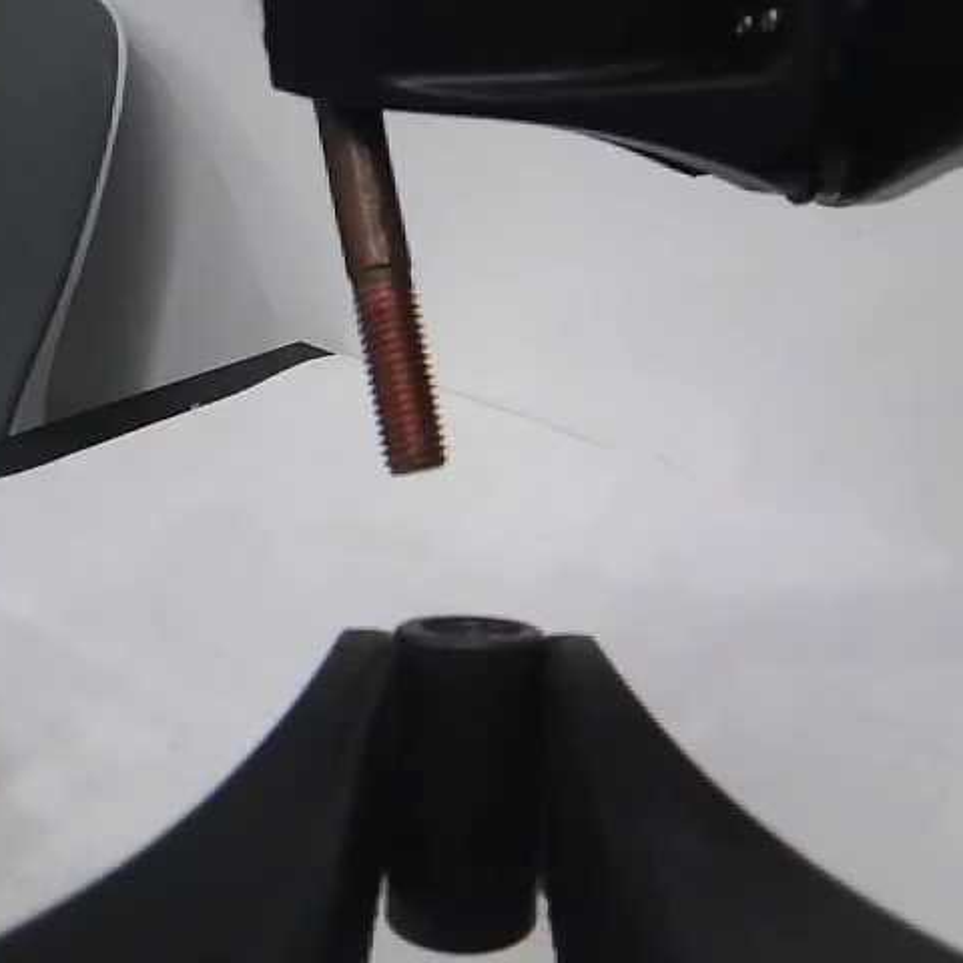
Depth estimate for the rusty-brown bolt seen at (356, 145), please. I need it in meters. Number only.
0.130
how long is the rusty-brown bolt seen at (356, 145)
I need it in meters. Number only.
0.048
